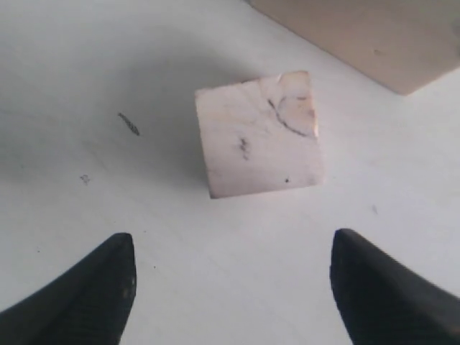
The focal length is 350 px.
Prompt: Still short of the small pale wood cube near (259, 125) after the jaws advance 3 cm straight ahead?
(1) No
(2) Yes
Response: (1)

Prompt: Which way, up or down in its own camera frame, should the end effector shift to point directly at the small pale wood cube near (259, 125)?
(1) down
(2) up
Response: (2)

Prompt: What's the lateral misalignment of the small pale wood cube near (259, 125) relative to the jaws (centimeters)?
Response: Right by 1 cm

